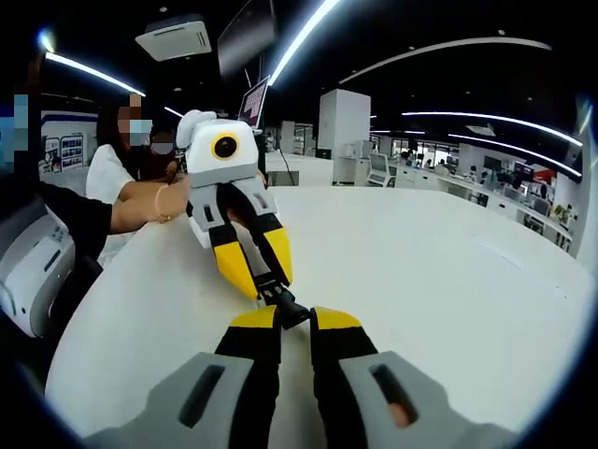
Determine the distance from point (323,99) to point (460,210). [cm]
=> 531.6 cm.
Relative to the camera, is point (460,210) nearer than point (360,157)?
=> Yes.
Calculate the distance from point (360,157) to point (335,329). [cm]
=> 425.6 cm.
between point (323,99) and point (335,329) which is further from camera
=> Point (323,99).
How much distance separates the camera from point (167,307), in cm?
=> 13.0 cm.
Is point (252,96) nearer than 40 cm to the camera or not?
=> No.
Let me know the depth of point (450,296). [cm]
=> 14.6 cm.
